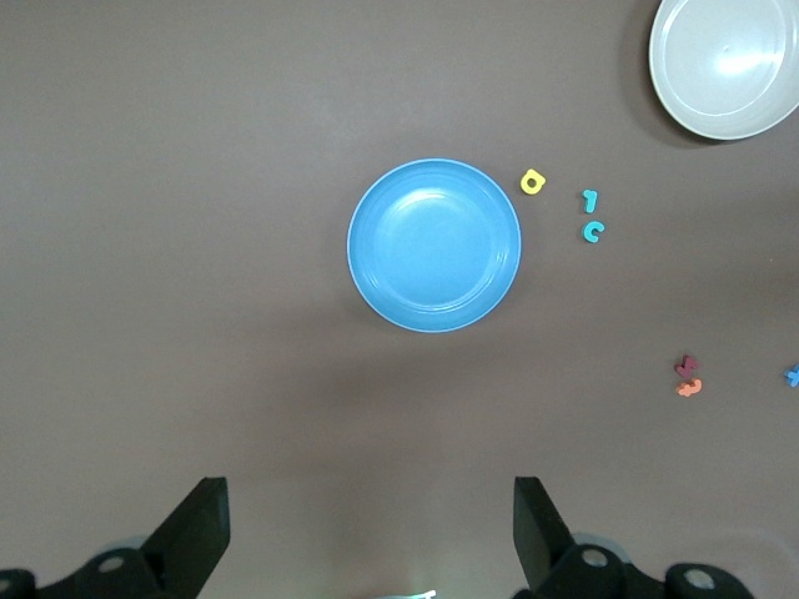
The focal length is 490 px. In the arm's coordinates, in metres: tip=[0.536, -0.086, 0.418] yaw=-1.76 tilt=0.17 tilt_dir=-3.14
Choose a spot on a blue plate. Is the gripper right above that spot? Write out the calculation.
Blue plate: pixel (433, 243)
Where the gripper would land: (382, 269)
Error right in the image ≈ 0.061 m
Error up in the image ≈ 0.028 m
Image right, in the arm's axes = (cos(yaw), sin(yaw)) = (cos(-1.76), sin(-1.76)) = (-0.188, -0.982)
Image up, in the arm's axes = (-sin(yaw), cos(yaw)) = (0.982, -0.188)
Move = error right * image right + error up * image up = 0.061 * (-0.188, -0.982) + 0.028 * (0.982, -0.188) = (0.016, -0.065) m
Goal = tip + move = (0.536, -0.086) + (0.016, -0.065) = (0.552, -0.151) m
Distance to move = sqrt(0.016^2 + (-0.065)^2) = 0.067 m
Lined up (within 0.02 m)? 0.067 >= 0.02, so no
